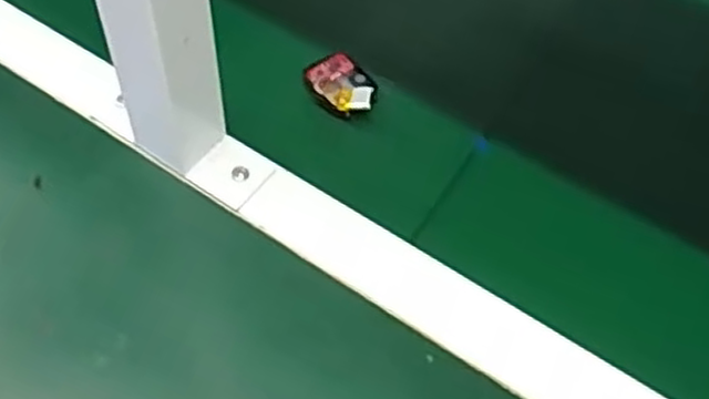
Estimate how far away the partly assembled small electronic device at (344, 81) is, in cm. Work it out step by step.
Edge pixels: (316, 61), (368, 112)
True span ≈ 4.7 cm
Span in the image = √((368 − 316)² + (112 − 61)²) = 73 px
Focal length ≈ 790 px
Depth = focal length × true span / span in the image = 790 × 4.7 / 73 = 50.9 cm
